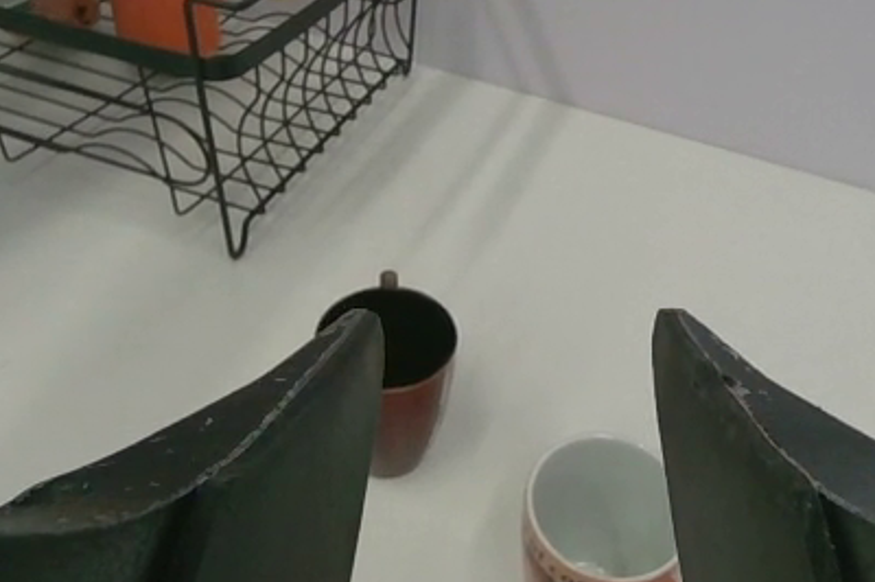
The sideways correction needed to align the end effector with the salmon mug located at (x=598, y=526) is 3 cm to the right.
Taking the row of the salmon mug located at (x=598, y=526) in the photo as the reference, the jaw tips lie above it.
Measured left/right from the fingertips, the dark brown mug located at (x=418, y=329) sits 6 cm to the left.
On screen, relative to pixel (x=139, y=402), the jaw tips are higher.
